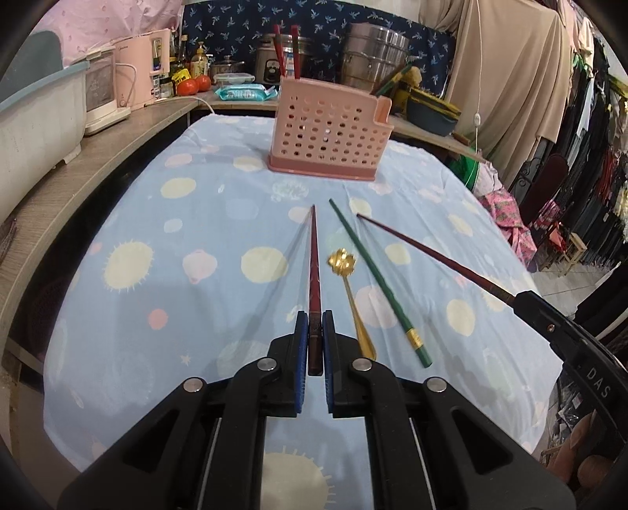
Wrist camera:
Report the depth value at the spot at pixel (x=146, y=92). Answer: 45 centimeters.
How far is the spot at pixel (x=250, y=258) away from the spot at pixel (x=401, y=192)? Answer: 28 centimeters.
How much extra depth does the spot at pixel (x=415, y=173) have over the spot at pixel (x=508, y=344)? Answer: 26 centimeters.
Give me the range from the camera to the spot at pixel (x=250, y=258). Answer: 23 centimeters.
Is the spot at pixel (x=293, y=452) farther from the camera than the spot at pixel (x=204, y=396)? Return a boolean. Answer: True
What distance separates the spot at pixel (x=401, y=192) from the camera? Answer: 38 centimeters.
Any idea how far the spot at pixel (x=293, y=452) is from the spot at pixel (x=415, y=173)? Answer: 52 centimeters.
